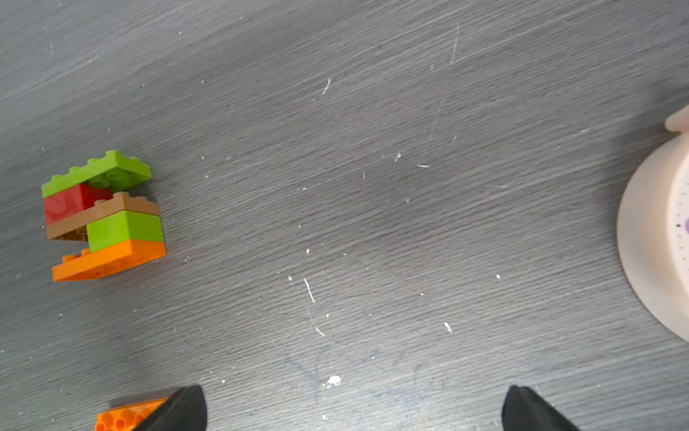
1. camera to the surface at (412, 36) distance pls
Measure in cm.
I'd say 22.0 cm.
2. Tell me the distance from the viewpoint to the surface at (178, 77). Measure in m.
That's 0.266 m.
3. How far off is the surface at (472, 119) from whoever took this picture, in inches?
Approximately 8.0 in.
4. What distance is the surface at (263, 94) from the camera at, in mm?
Estimated at 244 mm.
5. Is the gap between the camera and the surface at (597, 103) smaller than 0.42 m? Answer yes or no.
yes
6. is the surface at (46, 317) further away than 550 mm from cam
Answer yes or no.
no
